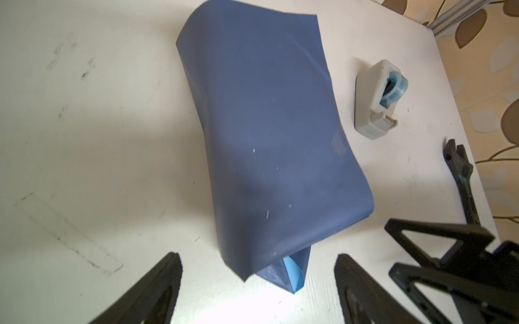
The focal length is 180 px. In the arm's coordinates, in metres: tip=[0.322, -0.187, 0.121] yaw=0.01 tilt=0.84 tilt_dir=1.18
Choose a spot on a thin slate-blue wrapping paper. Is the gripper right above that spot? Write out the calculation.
Thin slate-blue wrapping paper: pixel (290, 190)
Where the gripper would land: (225, 249)
Error right in the image ≈ 0.047 m
Error up in the image ≈ 0.044 m
Image right, in the arm's axes = (cos(yaw), sin(yaw)) = (cos(0.01), sin(0.01)) = (1.000, 0.010)
Image up, in the arm's axes = (-sin(yaw), cos(yaw)) = (-0.010, 1.000)
Move = error right * image right + error up * image up = 0.047 * (1.000, 0.010) + 0.044 * (-0.010, 1.000) = (0.047, 0.044) m
Target = tip + move = (0.322, -0.187) + (0.047, 0.044) = (0.369, -0.143) m
Distance to move = sqrt(0.047^2 + 0.044^2) = 0.064 m
Lined up (within 0.02 m)? 0.064 >= 0.02, so no
